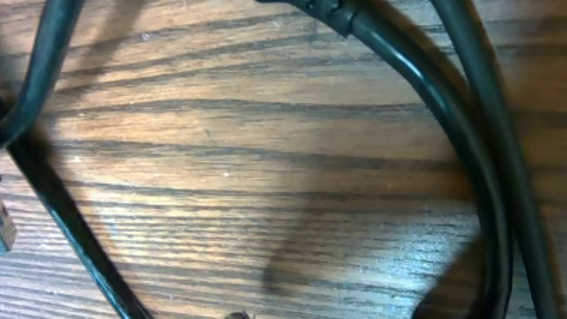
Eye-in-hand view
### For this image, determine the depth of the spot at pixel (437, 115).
Close to 7.0 cm.

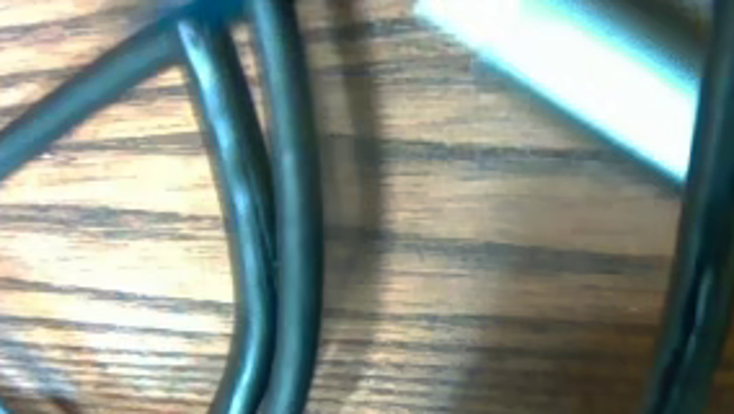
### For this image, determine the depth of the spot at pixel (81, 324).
Close to 11.6 cm.

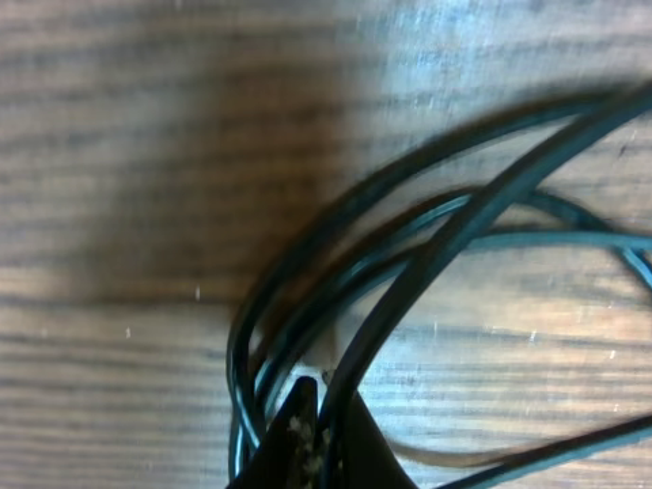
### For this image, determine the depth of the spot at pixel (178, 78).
Close to 8.5 cm.

